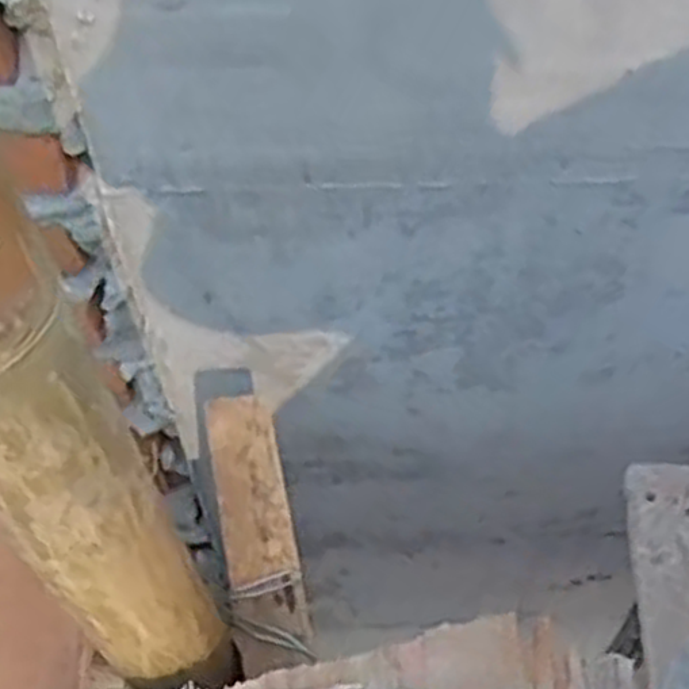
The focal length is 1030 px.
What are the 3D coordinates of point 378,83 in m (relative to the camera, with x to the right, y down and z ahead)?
(0.019, -0.140, 0.581)

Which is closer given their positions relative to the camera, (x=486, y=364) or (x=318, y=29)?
(x=318, y=29)

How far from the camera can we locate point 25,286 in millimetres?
298

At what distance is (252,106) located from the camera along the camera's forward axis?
1.950 feet

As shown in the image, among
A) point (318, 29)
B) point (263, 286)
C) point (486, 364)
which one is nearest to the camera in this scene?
point (318, 29)

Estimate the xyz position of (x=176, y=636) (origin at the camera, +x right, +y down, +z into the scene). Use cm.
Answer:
(-8.4, 14.6, 50.3)

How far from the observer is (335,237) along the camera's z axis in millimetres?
678

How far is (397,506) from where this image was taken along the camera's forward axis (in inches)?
39.81

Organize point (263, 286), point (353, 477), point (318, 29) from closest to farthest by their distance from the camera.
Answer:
point (318, 29) → point (263, 286) → point (353, 477)

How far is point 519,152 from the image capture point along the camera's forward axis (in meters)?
0.619

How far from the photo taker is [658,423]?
885 mm

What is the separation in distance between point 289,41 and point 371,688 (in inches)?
13.32

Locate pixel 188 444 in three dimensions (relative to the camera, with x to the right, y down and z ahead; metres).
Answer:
(-0.133, 0.087, 0.881)

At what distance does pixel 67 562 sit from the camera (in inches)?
15.93

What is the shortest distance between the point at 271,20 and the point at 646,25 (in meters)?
0.194

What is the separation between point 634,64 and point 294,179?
0.205m

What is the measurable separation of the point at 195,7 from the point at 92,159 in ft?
0.411

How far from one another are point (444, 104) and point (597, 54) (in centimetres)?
8.6

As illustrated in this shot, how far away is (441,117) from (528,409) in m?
0.338

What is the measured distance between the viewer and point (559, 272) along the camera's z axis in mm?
711

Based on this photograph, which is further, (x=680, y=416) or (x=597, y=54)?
(x=680, y=416)

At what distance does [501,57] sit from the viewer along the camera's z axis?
22.14 inches

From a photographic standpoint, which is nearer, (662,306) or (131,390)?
(662,306)
